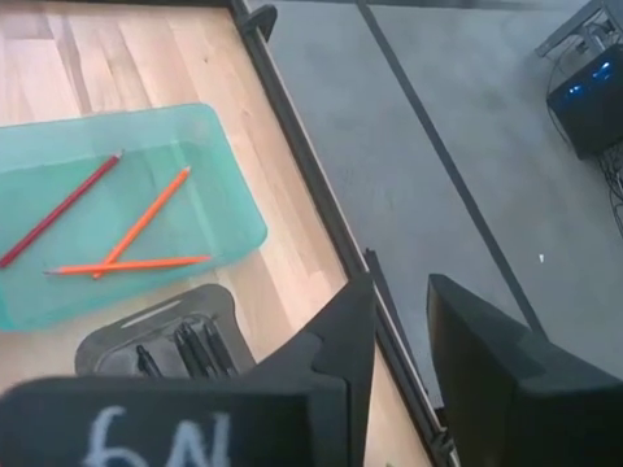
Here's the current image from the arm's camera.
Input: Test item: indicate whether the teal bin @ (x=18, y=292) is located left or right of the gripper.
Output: Left.
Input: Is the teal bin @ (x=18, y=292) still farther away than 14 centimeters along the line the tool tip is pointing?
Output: Yep.
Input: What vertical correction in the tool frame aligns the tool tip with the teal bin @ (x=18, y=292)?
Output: 13.8 centimeters down.
